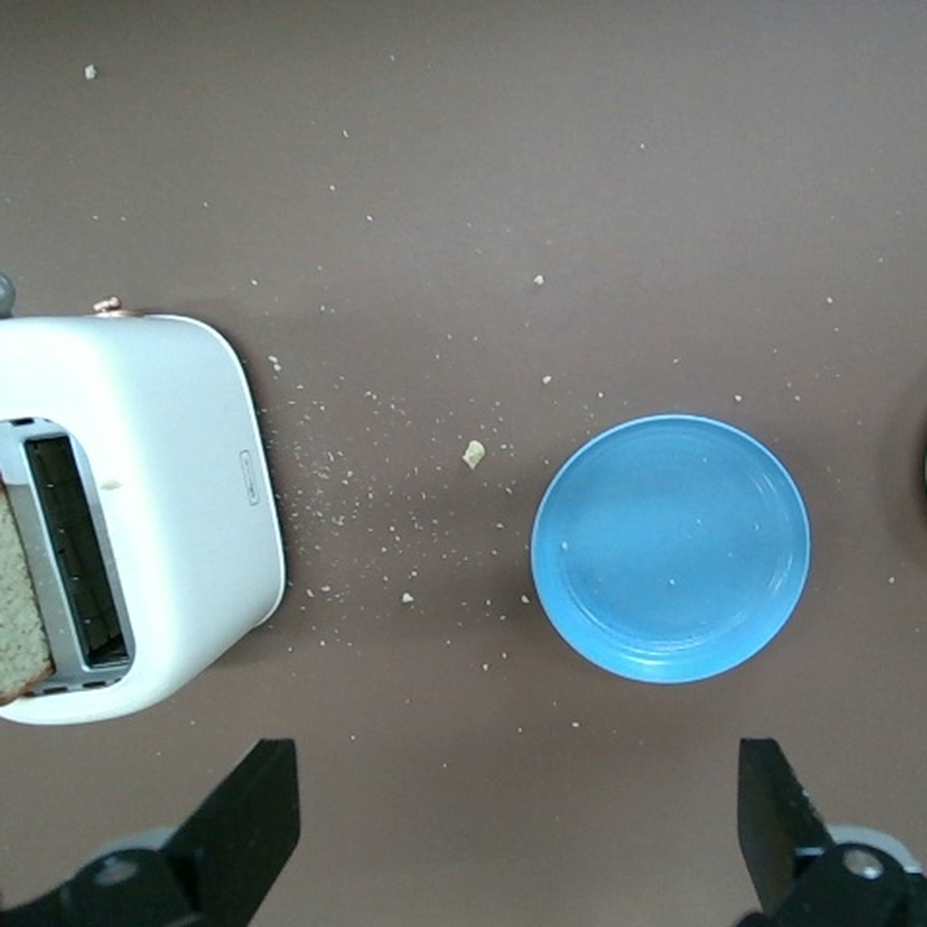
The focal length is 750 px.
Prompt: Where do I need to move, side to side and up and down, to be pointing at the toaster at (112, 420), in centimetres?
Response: left 22.3, up 7.0

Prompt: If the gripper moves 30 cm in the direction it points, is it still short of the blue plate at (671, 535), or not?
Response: Yes

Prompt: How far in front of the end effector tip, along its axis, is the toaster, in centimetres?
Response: 22.2

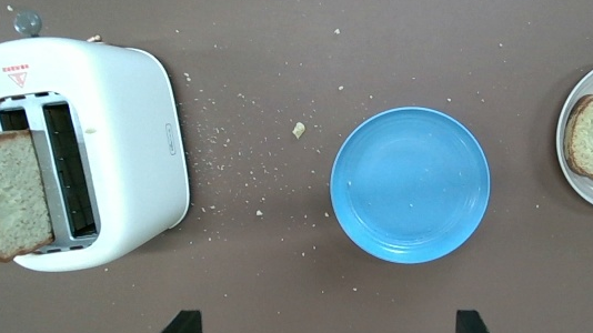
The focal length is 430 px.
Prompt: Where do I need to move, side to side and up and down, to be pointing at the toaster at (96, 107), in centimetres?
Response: left 22.9, up 8.8

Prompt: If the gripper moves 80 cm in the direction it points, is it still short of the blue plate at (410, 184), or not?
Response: No

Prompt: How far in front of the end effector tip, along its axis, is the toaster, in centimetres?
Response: 23.3

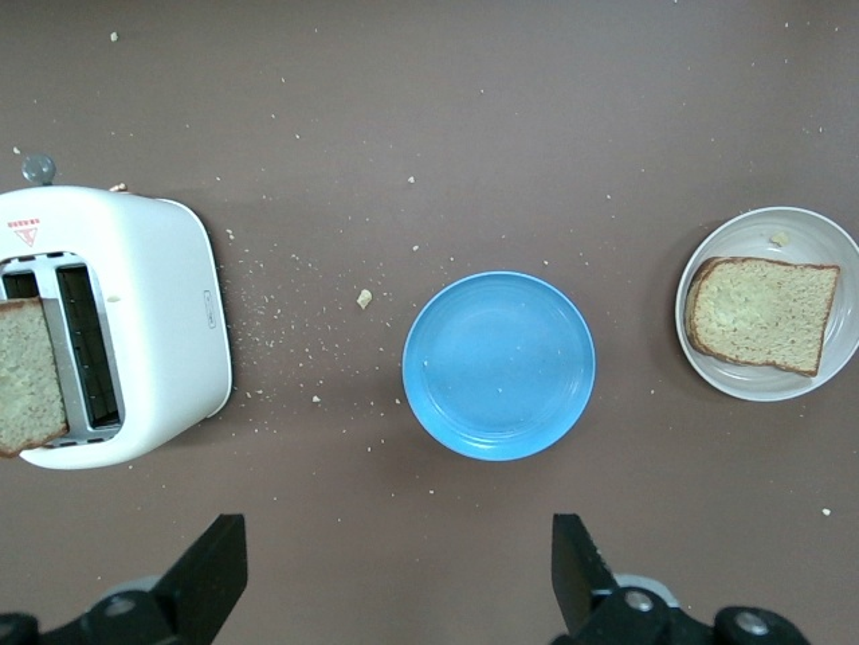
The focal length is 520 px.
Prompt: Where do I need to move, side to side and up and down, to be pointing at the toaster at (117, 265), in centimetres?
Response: left 22.9, up 9.0

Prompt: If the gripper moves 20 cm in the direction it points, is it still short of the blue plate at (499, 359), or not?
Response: Yes

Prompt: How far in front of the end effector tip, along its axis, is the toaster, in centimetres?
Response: 23.2

